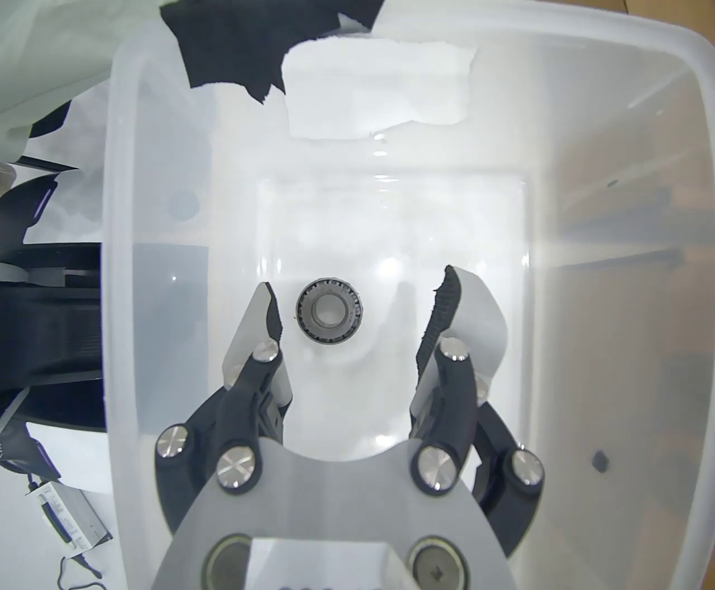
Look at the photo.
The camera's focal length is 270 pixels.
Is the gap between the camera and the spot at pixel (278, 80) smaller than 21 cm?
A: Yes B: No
A
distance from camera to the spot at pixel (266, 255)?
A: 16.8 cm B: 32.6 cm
A
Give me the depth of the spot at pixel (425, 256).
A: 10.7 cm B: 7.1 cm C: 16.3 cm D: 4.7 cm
C
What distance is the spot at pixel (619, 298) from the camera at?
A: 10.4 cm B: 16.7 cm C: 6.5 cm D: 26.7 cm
A
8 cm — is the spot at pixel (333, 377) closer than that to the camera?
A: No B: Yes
A
